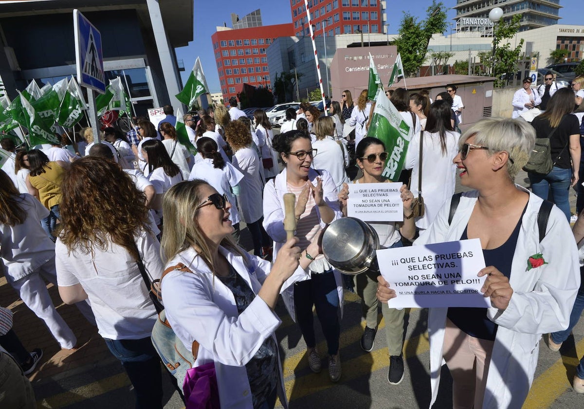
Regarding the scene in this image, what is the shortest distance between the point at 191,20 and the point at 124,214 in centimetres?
2835

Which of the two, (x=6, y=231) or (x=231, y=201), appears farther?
(x=231, y=201)

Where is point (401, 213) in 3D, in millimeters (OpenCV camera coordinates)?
(818, 67, 2367)

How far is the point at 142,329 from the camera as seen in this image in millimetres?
2092

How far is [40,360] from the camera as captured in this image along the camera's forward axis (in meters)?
3.45

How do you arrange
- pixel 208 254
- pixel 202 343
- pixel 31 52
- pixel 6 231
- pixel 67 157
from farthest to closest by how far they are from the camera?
pixel 31 52 > pixel 67 157 > pixel 6 231 > pixel 208 254 > pixel 202 343

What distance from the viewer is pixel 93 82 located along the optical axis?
11.7 feet

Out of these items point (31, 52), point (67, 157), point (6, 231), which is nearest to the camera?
point (6, 231)

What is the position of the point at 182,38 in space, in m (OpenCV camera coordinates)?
(-11.44, -17.33, 32.97)

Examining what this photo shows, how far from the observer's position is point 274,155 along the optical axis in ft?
24.9

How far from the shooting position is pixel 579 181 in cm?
500

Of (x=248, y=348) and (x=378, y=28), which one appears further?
(x=378, y=28)

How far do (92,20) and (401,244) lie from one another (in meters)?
24.8

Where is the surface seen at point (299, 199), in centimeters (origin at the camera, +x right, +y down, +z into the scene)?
(5, -3, 205)

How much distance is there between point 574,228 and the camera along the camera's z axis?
6.61 feet

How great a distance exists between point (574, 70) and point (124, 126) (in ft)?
105

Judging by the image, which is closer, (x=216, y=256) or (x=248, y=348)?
(x=248, y=348)

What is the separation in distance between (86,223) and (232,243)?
0.87m

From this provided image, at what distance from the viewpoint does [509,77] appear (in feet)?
72.2

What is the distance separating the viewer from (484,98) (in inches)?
481

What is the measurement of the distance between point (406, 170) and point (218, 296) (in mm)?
4611

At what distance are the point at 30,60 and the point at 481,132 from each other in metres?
27.1

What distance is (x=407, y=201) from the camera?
7.74 feet
